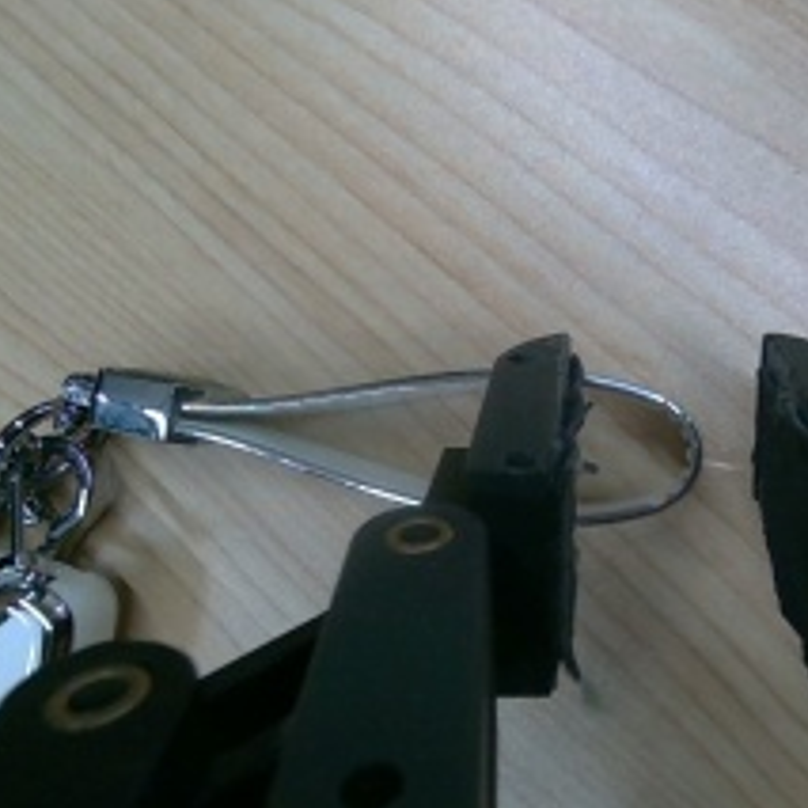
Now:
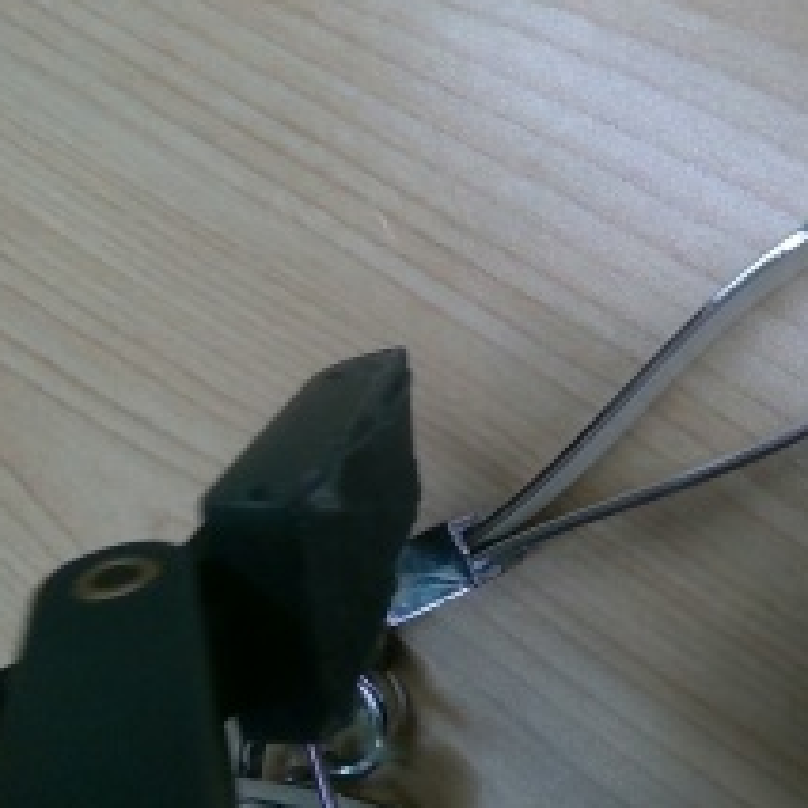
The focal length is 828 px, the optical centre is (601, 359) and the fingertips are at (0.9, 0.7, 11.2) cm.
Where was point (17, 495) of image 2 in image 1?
out of view
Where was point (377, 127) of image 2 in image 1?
[192, 92]
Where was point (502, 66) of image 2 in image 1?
[307, 56]
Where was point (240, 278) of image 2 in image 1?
[51, 207]
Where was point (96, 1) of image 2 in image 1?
out of view
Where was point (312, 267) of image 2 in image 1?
[116, 208]
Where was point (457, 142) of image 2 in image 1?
[257, 118]
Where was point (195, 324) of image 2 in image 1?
[5, 241]
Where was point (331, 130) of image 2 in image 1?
[152, 88]
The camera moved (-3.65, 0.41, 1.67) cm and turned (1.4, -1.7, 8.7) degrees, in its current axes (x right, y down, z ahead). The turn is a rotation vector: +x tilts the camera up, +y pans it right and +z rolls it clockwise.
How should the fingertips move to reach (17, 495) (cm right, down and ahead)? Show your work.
Match in image 1: out of view, so can't triangulate
Estimated depth ≈ 12.8 cm
Right of the camera = (x - centre x) · depth / focal length = (17 - 601) · 12.8 / 828 = -9.0 cm
Down from the camera = (y - centre y) · depth / focal length = (495 - 359) · 12.8 / 828 = 2.1 cm
From the fingertips = (right, down, depth) - fingertips = (-9.0, 2.1, 12.8) - (0.9, 0.7, 11.2) = (-9.9, 1.4, 1.6) cm
Between the fingers? no
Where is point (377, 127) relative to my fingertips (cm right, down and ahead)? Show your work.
Match in image 1: (192, 92)
Lens distortion: small
Without the rotation = (192, 92) rotated by (-1.4, 1.7, -8.7) degrees = (191, 179)
Parallax in x = 191 - 377 = -186 px
Pixels from centre = 191 - 601 = -410 px
Depth = (focal length · move right - pixels from centre · move ahead) / parallax = (828 · (-3.65) - (-410) · 1.67) / (-186) = (-3022.2 - (-684.7)) / (-186) = -2337.5 / (-186) = 12.6 cm
Right of the camera = (x - centre x) · depth / focal length = (377 - 601) · 12.6 / 828 = -3.4 cm
Down from the camera = (y - centre y) · depth / focal length = (127 - 359) · 12.6 / 828 = -3.5 cm
From the fingertips = (right, down, depth) - fingertips = (-3.4, -3.5, 12.6) - (0.9, 0.7, 11.2) = (-4.3, -4.2, 1.4) cm
Between the fingers? no
